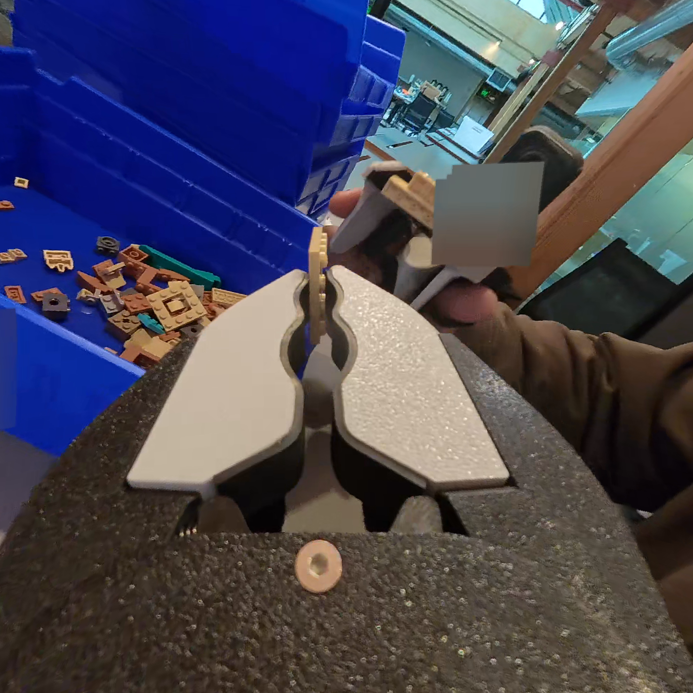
From where this photo was taken, how far away is the thin tan plate at (317, 252)? Answer in a sentence.

From the lens, the thin tan plate at (317, 252) is about 12.2 cm away.

Is the surface at (138, 282) set back farther from the camera than the wooden post at (661, 99)? Yes or no?

no

If I'm looking through this camera, how far away is the surface at (529, 142)? Answer in a sentence.

The range from the camera to the surface at (529, 142) is 24.7 cm.

How far is the surface at (251, 218) from where the picture was taken? Tell me briefly.

The surface at (251, 218) sits 30.5 cm from the camera.

Depth comparison between the surface at (273, 630) and the surface at (286, 149): which is farther? Answer in a sentence.

Of the surface at (273, 630) and the surface at (286, 149), the one sitting further away is the surface at (286, 149).

What is the distance between the camera and the surface at (250, 56)? Answer in a sentence.

Along the camera's viewing axis, the surface at (250, 56) is 25.7 cm out.

Measure the surface at (286, 149) to the thin tan plate at (317, 252), straight line. Answer in a sentence.

The thin tan plate at (317, 252) lies at a distance from the surface at (286, 149) of about 21.1 cm.

How far are the surface at (138, 282) and the wooden post at (661, 99) from each other? Answer in a sentence.

As the crow flies, the surface at (138, 282) to the wooden post at (661, 99) is 175.8 cm.

